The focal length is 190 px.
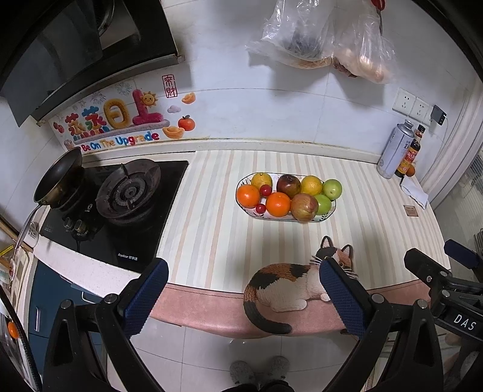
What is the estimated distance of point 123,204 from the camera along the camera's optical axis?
484 millimetres

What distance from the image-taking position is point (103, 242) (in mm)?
430

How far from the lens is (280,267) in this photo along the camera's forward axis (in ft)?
1.302

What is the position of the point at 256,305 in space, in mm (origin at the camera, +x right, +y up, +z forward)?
(29, -212, 348)

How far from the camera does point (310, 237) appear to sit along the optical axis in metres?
0.439

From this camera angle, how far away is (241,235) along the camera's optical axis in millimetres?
449

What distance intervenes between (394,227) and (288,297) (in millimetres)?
406

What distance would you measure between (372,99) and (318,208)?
16.47 inches

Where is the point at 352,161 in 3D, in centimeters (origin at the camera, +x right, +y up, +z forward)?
(42.2, 16.8, 60.9)

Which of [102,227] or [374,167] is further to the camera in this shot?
[374,167]

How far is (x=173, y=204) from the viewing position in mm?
511

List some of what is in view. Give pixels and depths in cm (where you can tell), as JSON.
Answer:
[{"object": "gas stove", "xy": [126, 193], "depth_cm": 52.0}, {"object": "cat-shaped mat", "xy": [289, 283], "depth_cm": 37.3}, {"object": "pan", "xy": [59, 175]}, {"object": "oval white plate", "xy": [327, 215], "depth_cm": 44.9}]

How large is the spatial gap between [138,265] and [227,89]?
0.542 m

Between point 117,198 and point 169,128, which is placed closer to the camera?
point 117,198

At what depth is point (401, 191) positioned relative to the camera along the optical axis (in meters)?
0.519

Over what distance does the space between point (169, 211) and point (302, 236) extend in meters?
0.366

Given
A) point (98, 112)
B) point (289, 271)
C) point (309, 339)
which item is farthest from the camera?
point (309, 339)

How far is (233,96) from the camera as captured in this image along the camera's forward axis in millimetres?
487
